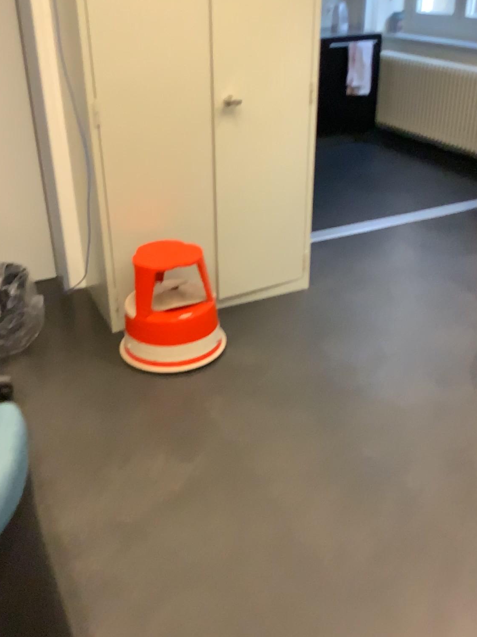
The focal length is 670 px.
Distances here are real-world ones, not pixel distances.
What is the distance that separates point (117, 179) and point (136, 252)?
0.33m

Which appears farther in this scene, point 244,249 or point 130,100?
point 244,249

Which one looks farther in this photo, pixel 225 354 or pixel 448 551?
pixel 225 354

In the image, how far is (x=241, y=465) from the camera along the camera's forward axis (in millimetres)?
2180

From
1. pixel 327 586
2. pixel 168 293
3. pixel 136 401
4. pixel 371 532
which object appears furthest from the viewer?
pixel 168 293

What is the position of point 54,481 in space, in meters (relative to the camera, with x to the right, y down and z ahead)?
(-0.58, 0.51, 2.11)

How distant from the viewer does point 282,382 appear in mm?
2586

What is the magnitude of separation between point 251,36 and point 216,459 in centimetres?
164

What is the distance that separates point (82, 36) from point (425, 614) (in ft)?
6.96

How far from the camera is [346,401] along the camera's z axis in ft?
8.10

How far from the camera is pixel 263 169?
9.56 feet

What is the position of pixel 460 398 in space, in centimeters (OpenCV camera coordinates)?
(82, 29, 247)

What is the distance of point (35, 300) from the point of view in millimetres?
3091

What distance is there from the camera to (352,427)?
2.34 meters

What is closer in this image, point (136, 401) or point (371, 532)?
point (371, 532)

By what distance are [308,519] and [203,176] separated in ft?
4.92

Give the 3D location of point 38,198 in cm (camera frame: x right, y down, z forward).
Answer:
(-98, -59, 324)

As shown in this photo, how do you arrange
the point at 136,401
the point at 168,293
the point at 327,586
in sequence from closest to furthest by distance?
the point at 327,586 → the point at 136,401 → the point at 168,293

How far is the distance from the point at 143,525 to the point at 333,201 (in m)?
2.89

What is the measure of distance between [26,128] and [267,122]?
3.77 feet

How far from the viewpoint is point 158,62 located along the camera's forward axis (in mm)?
2507

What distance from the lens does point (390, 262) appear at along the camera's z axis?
3558mm

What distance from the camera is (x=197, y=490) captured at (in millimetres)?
2078
